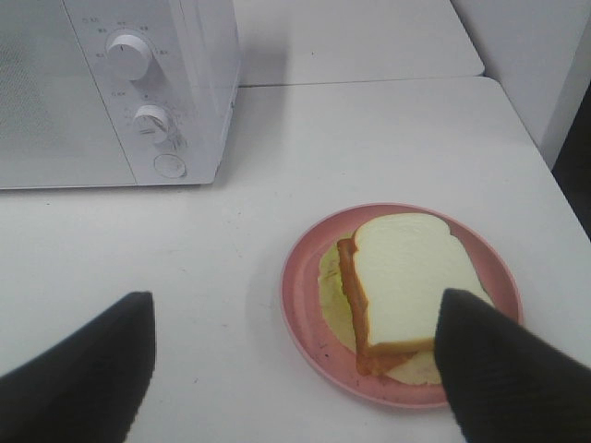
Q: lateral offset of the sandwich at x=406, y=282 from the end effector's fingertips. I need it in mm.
99 millimetres right.
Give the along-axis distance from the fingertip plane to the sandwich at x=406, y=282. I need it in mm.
~236 millimetres.
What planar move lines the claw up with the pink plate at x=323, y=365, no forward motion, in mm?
28 millimetres right, 194 millimetres down.
